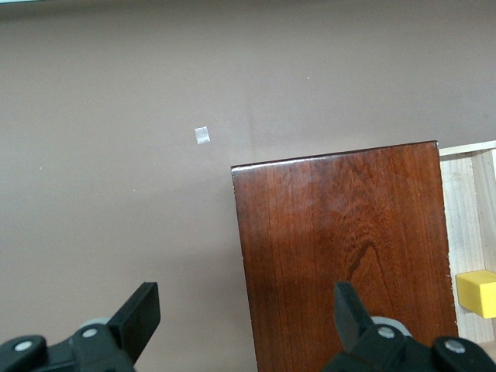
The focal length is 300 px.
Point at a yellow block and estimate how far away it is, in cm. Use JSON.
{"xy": [478, 293], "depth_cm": 42.2}
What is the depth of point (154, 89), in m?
0.568
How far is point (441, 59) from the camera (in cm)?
57.0
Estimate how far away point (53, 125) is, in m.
0.569
